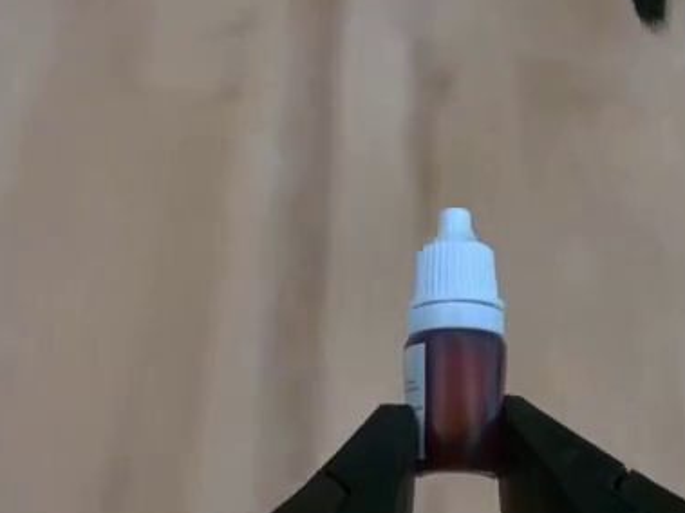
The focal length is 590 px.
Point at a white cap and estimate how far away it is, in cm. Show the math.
Position in the image: (456, 300)
Edges: (416, 270), (494, 270)
Size in pixels = 494 - 416 = 78 px
True size: about 1.3 cm
Depth = focal length * true size / size in pixels = 590 * 1.3 / 78 = 9.8 cm
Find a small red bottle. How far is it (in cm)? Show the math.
Position in the image: (456, 349)
Edges: (407, 340), (503, 340)
Size in pixels = 503 - 407 = 96 px
True size: about 1.6 cm
Depth = focal length * true size / size in pixels = 590 * 1.6 / 96 = 9.8 cm
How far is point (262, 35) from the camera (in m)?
0.28
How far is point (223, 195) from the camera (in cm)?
24.8
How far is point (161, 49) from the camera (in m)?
0.27
